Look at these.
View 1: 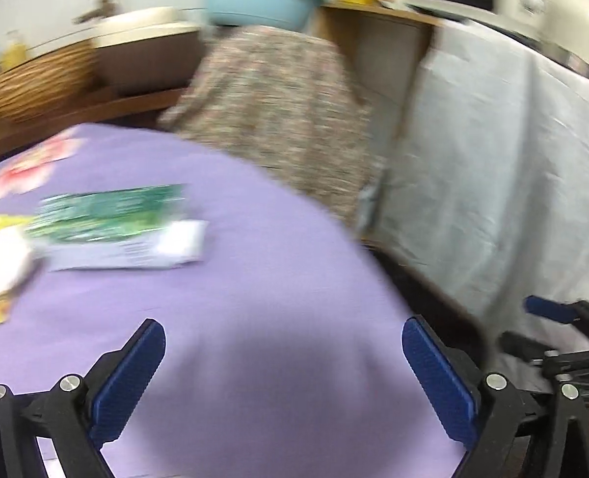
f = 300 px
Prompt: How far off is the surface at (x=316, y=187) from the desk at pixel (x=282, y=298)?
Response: Approximately 70 centimeters

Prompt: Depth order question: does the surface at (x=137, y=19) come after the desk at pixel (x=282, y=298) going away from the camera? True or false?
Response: True

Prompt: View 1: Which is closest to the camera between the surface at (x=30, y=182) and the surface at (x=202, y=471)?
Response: The surface at (x=202, y=471)

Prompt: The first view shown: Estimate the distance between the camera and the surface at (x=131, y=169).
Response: Approximately 28 centimeters

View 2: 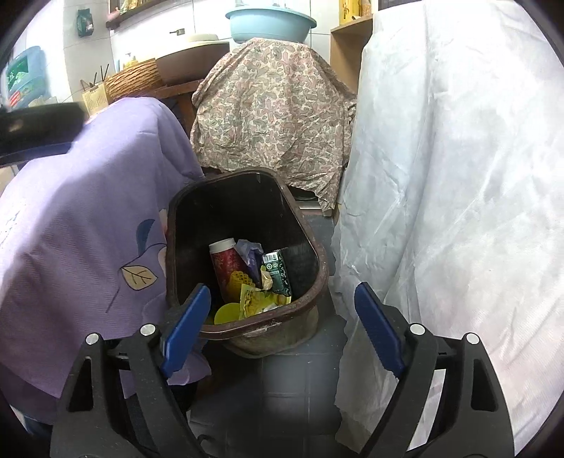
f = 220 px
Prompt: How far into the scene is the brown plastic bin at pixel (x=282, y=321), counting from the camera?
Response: Approximately 23 centimeters

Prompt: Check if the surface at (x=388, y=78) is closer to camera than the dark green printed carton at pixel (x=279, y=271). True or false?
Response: True

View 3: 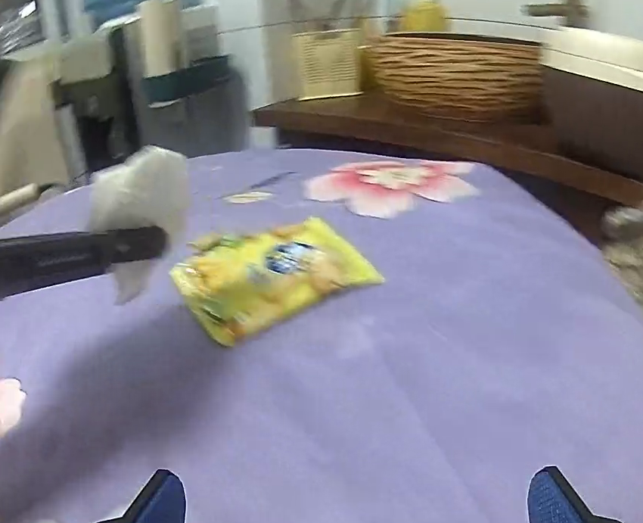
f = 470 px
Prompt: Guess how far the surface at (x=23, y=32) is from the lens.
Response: Approximately 98 centimeters

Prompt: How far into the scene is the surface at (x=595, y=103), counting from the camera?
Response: Approximately 50 centimeters

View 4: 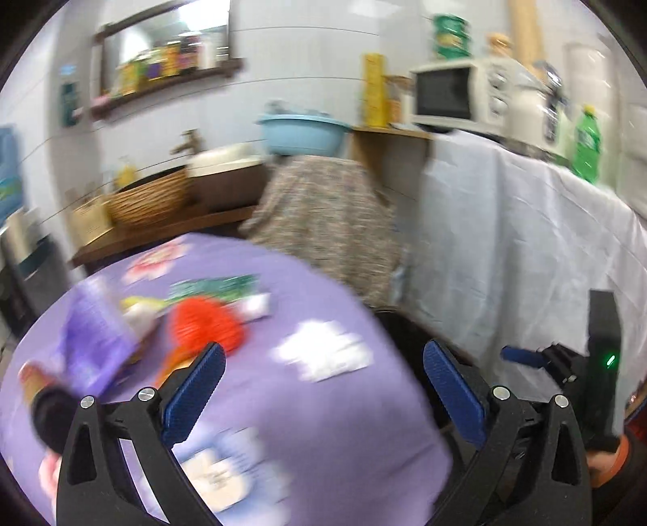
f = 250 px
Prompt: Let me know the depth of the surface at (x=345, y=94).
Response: Approximately 101 centimeters

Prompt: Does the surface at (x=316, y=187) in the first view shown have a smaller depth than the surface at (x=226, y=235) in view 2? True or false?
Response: False

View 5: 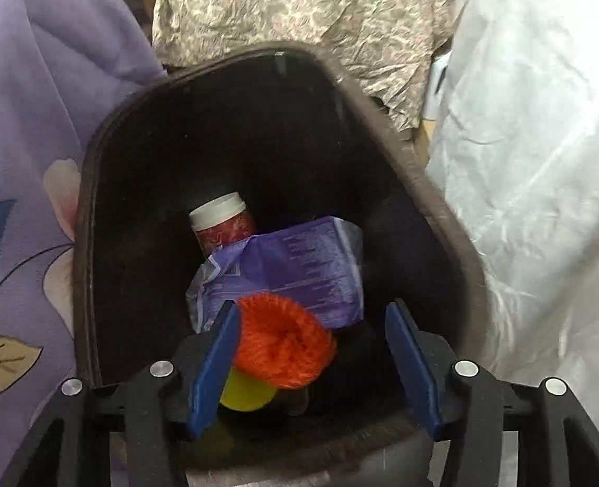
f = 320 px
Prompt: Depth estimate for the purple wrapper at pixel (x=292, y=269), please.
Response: Approximately 29 centimeters

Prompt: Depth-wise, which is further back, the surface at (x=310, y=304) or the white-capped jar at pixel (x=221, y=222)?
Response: The white-capped jar at pixel (x=221, y=222)

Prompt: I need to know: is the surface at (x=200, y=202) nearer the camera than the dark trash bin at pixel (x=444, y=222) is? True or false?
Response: False

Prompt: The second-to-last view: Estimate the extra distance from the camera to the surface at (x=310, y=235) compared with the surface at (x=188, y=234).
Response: Approximately 33 centimeters

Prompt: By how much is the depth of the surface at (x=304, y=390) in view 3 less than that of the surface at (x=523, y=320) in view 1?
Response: 14 centimeters

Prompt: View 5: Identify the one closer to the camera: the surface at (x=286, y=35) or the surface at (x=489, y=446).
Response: The surface at (x=489, y=446)

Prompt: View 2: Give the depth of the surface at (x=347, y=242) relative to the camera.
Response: Approximately 55 centimeters

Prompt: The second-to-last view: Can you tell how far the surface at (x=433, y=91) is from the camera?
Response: Approximately 63 centimeters

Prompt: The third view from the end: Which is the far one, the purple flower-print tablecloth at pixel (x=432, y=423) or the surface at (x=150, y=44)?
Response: The surface at (x=150, y=44)

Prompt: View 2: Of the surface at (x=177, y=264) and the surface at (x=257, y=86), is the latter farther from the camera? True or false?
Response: True

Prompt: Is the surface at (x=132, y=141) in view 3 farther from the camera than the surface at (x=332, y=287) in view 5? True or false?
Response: True

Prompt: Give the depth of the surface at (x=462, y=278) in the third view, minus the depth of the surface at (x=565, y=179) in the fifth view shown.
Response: 11 centimeters

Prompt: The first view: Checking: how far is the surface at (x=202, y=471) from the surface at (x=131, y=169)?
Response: Approximately 28 centimeters

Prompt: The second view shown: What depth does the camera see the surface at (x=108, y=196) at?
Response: Approximately 16 centimeters

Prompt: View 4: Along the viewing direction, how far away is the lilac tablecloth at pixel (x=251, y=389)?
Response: Approximately 23 centimeters

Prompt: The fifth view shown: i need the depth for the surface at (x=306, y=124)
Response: Approximately 29 centimeters

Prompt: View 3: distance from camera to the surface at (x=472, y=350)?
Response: Approximately 25 centimeters

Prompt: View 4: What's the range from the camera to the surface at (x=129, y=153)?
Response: Approximately 81 centimeters

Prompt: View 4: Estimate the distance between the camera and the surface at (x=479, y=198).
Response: Approximately 49 centimeters

